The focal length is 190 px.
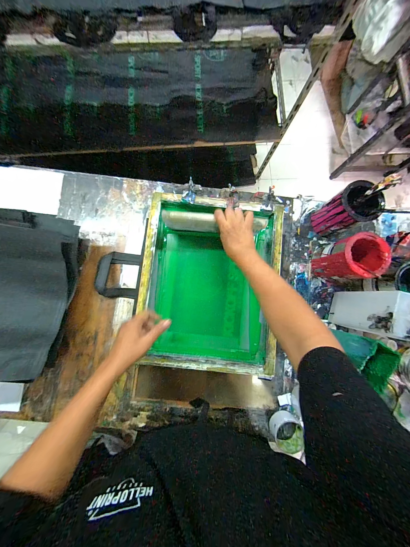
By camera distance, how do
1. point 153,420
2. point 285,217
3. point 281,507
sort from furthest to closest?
1. point 285,217
2. point 153,420
3. point 281,507

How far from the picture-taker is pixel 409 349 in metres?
0.493

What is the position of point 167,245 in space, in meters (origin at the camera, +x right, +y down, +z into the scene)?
(-0.116, -0.086, 0.596)

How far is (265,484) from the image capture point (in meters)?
0.449

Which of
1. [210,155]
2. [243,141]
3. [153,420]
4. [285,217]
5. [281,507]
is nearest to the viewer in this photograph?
[281,507]

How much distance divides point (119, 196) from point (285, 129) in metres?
1.026

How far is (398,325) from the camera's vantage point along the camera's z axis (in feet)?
1.315

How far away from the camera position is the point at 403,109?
3.476 feet

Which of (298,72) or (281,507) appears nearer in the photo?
(281,507)

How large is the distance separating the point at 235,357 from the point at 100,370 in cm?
36.0

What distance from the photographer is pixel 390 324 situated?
1.354 feet

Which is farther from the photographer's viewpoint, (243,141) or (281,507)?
(243,141)

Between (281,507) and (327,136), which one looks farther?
(327,136)

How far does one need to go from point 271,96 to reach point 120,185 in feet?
3.474

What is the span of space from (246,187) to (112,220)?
1253 mm

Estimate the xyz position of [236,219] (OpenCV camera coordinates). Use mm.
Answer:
(79, -134, 477)

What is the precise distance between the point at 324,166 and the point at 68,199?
75.58 inches

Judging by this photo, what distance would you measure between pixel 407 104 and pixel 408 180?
34.50 inches

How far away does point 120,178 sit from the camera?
0.637 metres

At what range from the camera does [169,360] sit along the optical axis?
20.76 inches

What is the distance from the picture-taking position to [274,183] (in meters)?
1.636

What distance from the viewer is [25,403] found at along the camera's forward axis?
0.533 metres

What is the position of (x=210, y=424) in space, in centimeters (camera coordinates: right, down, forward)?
(1.5, 43.2, 54.7)
